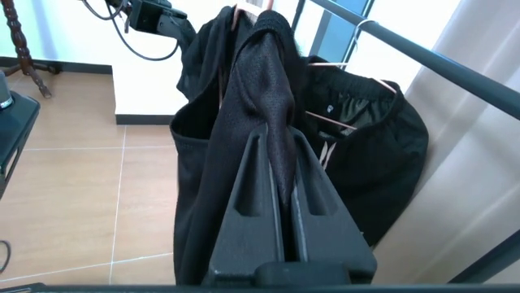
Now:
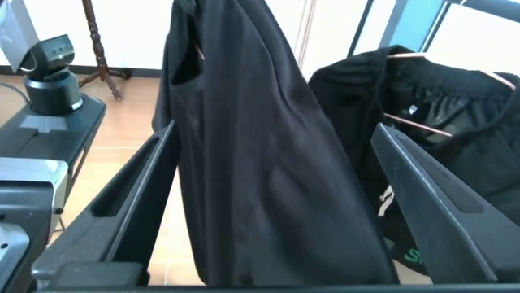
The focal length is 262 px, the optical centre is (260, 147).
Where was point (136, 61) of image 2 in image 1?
[67, 54]
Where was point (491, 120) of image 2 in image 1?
[382, 118]
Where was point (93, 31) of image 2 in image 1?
[11, 18]
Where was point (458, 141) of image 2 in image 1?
[361, 134]
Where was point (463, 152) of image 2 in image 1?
[365, 143]
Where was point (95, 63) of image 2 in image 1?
[14, 55]
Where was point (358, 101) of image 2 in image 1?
hidden
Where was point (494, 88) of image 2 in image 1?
[384, 92]
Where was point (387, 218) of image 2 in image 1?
hidden
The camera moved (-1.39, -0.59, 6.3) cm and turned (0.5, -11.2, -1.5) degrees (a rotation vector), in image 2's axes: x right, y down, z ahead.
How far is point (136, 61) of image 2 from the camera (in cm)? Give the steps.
Match in image 1: (67, 54)
Lens distortion: small
Without the rotation = (67, 54) rotated by (-0.5, 11.2, 1.5) degrees = (139, 63)
Disparity in x = 139 - 136 = 3 px, too small to triangulate
Depth by eye: about 210.9 cm
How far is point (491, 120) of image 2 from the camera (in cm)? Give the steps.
Match in image 1: (382, 118)
Lens distortion: small
Without the rotation = (382, 118) rotated by (-0.5, 11.2, 1.5) degrees = (452, 121)
Disparity in x = 452 - 491 = -39 px
Pixels from centre = 452 - 260 = 192 px
Depth = (focal length * move right - pixels from centre * move ahead) / disparity = (262 * (-1.39) - 192 * 6.3) / (-39) = (-364.18 - 1209.6) / (-39) = -1573.78 / (-39) = 40.4 cm
